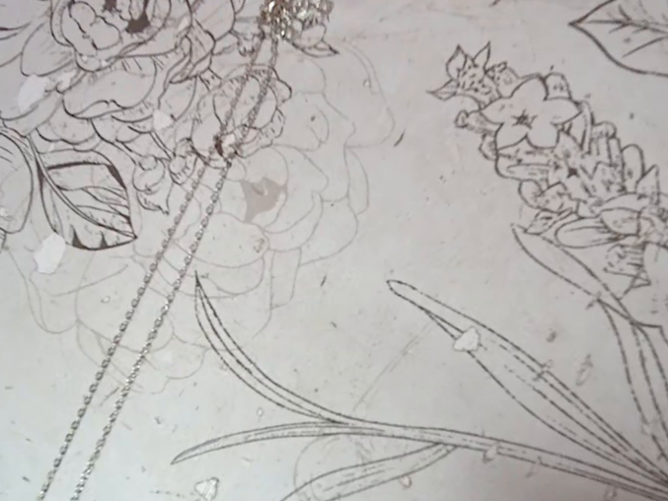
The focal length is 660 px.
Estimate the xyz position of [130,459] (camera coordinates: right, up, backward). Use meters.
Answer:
(-0.056, -0.054, -0.177)

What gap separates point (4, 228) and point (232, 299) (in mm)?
88

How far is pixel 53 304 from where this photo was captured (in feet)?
0.66

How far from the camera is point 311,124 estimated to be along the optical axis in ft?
0.62

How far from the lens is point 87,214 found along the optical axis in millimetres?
206

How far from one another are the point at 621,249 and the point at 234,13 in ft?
0.43

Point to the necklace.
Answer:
[295,15]

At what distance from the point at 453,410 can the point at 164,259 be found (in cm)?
9.2

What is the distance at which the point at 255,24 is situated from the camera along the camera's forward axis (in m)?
0.21

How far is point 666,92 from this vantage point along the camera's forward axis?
16.3 cm

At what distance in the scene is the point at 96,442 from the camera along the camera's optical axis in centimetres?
18.2

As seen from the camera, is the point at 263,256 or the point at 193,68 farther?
the point at 193,68

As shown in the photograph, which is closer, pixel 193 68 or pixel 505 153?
pixel 505 153

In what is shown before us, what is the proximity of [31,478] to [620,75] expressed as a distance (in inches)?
7.34

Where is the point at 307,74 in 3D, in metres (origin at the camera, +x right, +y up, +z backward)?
(-0.008, 0.046, -0.196)

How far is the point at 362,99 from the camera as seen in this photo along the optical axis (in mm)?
188

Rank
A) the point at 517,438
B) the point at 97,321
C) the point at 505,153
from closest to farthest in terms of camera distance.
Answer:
the point at 517,438
the point at 505,153
the point at 97,321

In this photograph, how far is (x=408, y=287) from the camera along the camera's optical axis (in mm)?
168
